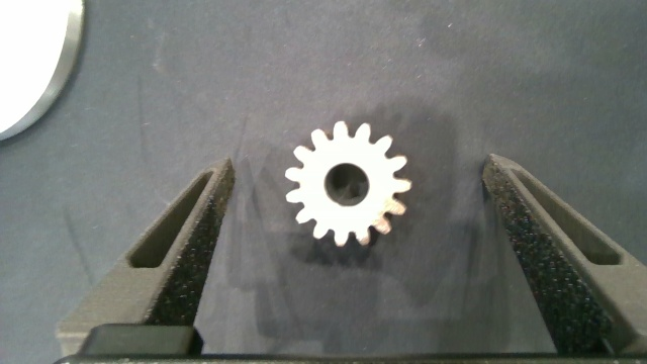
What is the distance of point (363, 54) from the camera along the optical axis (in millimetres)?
128

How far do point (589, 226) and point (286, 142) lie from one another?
0.341ft

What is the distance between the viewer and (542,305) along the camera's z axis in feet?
0.297

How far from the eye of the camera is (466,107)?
0.409 ft

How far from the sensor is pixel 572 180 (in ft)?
0.402

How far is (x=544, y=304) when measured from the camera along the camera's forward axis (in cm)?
8.9

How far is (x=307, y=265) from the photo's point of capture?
0.142m

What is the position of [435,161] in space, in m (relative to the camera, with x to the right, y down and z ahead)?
(0.042, -0.008, 0.129)

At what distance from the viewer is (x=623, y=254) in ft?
0.256

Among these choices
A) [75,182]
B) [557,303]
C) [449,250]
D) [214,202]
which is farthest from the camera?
[75,182]

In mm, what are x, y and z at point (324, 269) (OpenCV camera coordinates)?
(-2, 37, 141)

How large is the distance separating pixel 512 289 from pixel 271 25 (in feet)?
0.470

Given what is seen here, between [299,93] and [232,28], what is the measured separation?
39 millimetres

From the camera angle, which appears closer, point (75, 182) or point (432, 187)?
point (432, 187)

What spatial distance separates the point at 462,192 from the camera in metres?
0.129

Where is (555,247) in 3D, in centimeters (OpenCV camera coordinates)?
(5.7, 1.6, 8.2)

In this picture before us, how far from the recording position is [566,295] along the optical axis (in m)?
0.080

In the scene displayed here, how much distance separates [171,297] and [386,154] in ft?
0.294

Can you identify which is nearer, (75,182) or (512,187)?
(512,187)

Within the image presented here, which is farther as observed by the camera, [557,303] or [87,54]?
[87,54]

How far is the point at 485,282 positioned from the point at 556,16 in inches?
4.04

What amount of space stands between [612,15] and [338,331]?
15.8 cm

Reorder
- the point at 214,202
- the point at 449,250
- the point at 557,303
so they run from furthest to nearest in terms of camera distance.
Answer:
the point at 449,250 > the point at 214,202 > the point at 557,303
